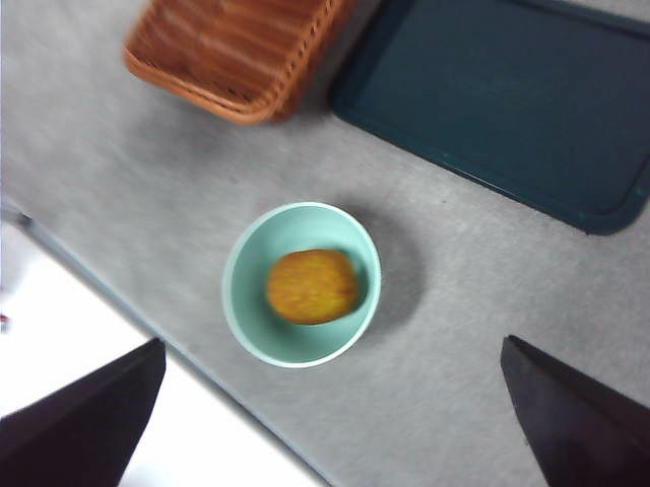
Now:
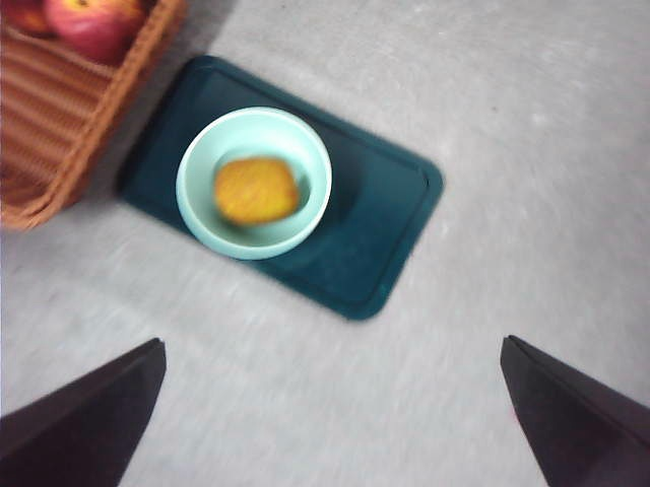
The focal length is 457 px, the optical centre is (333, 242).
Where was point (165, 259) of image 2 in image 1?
[371, 168]
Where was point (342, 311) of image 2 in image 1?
[578, 225]
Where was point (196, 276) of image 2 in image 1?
[403, 185]
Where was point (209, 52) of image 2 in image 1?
out of view
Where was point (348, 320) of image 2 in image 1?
[587, 234]
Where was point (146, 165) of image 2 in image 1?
[356, 78]
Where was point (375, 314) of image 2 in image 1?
[626, 225]
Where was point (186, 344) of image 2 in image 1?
[390, 253]
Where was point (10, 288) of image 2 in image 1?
[226, 196]
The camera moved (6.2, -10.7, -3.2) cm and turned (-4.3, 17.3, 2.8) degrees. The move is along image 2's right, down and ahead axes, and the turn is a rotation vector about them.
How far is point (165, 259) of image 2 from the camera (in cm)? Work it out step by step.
Match in image 1: (371, 168)
Lens distortion: small
With the camera's turn undone = (371, 168) rotated by (4.3, -17.3, -2.8) degrees = (226, 132)
Disparity in y = 132 - 259 = -127 px
Pixels from centre = 132 - 242 = -110 px
Depth = (focal length * move down - pixels from centre * move ahead) / disparity = (457 * (-10.7) - (-110) * (-3.2)) / (-127) = (-4889.9 - 352) / (-127) = -5241.9 / (-127) = 41.3 cm
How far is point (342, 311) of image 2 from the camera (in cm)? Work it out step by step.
Match in image 1: (578, 225)
Lens distortion: small
With the camera's turn undone = (578, 225) rotated by (4.3, -17.3, -2.8) degrees = (420, 186)
Disparity in y = 186 - 311 = -125 px
Pixels from centre = 186 - 242 = -56 px
Depth = (focal length * move down - pixels from centre * move ahead) / disparity = (457 * (-10.7) - (-56) * (-3.2)) / (-125) = (-4889.9 - 179.2) / (-125) = -5069.1 / (-125) = 40.6 cm
